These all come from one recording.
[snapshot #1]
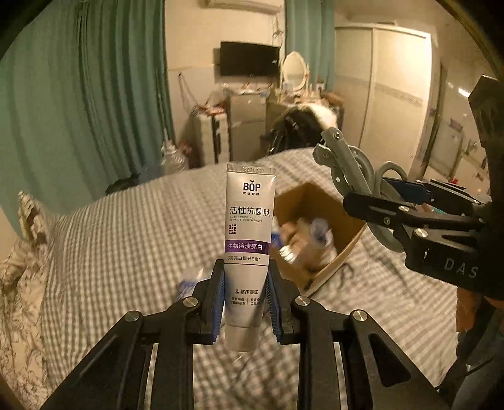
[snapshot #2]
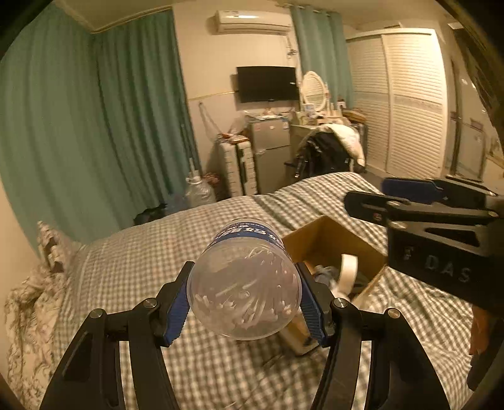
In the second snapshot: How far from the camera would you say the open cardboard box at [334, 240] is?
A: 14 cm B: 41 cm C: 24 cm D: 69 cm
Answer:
B
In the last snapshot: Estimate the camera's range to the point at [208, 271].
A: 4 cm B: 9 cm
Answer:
B
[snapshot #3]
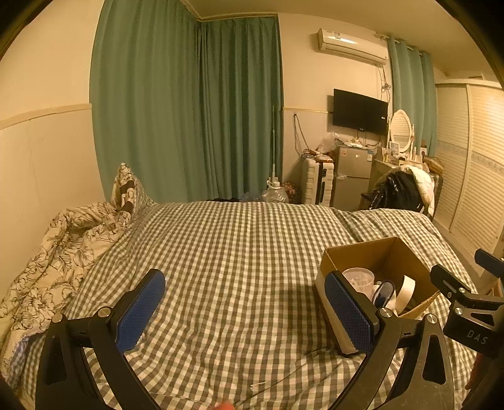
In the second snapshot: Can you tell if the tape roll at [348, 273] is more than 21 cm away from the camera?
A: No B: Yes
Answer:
B
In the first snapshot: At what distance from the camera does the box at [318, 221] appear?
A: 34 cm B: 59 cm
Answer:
A
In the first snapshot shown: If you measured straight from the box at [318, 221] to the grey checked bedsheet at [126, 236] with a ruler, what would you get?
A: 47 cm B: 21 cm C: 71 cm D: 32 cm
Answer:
A
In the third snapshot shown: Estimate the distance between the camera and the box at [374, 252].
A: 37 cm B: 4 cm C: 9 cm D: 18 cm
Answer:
A
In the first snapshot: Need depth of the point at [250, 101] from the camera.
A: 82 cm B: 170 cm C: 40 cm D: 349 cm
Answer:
B
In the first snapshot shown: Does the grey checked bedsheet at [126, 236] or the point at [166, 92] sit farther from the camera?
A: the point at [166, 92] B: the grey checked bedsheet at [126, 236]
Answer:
A
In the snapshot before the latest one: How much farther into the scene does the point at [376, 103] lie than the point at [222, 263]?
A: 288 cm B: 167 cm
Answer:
B
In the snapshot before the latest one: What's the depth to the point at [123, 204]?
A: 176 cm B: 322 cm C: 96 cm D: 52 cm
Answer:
A
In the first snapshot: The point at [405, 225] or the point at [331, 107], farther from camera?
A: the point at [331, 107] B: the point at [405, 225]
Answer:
A
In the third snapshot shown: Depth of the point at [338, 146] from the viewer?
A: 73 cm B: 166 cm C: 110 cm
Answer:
B
